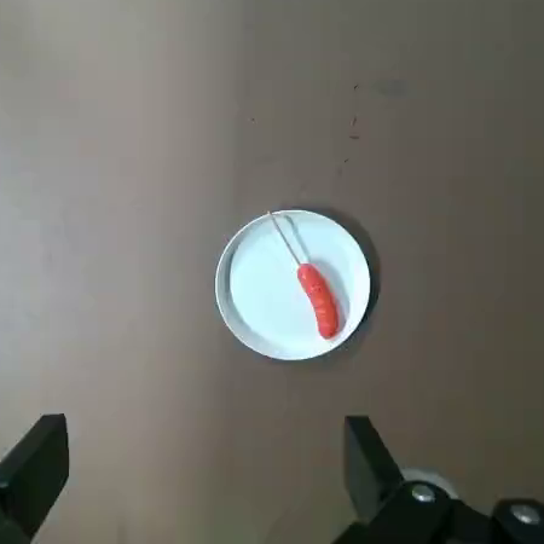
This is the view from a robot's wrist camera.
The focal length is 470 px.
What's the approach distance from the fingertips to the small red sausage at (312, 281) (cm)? 38.9 centimeters
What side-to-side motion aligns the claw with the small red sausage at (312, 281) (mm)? 97 millimeters right
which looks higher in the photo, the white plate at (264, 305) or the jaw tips the white plate at (264, 305)
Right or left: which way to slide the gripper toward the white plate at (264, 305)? right
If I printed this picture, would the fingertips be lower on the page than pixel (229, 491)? no
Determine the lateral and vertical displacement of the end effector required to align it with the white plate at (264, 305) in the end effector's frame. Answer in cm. 4.3 centimeters right, 5.5 centimeters down
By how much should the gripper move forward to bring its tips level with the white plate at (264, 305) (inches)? 16.5 inches
